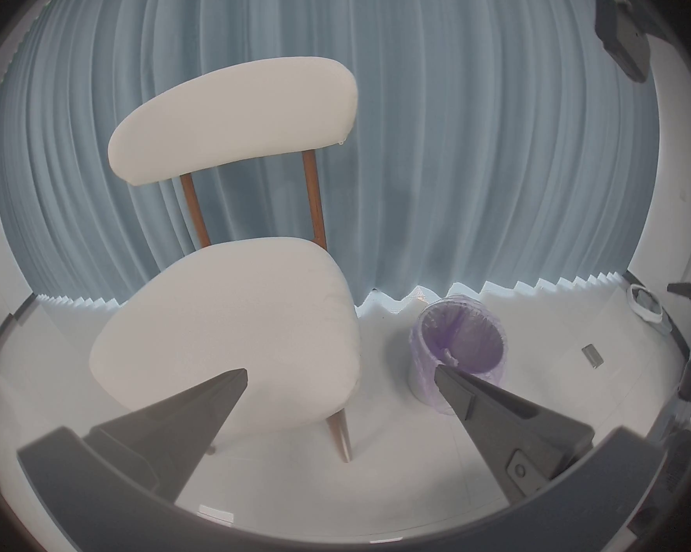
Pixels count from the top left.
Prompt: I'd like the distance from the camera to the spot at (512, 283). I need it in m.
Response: about 0.851 m

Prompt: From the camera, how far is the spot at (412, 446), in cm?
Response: about 42.0 cm

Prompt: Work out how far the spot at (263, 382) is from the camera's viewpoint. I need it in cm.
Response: about 17.2 cm

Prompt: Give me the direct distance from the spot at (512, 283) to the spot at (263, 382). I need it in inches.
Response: about 45.2 in

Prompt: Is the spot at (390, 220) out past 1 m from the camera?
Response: no

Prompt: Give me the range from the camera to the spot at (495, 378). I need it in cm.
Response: about 35.0 cm

